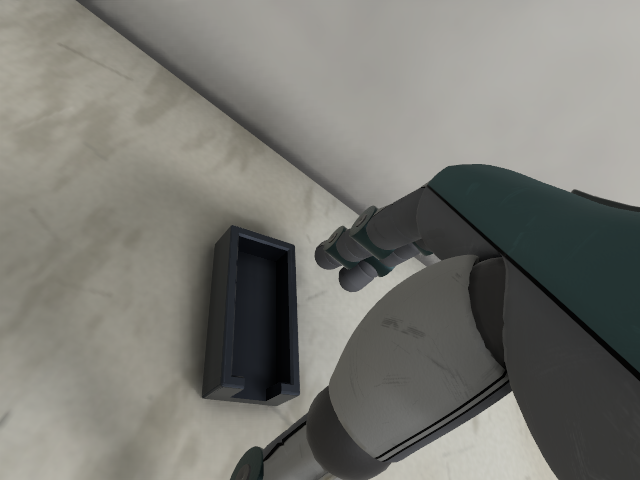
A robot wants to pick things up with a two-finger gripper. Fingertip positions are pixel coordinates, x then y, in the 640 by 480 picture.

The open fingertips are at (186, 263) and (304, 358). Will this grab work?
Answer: Yes

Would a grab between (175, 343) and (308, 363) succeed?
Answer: Yes

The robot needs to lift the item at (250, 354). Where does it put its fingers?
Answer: [[186, 305], [300, 328]]

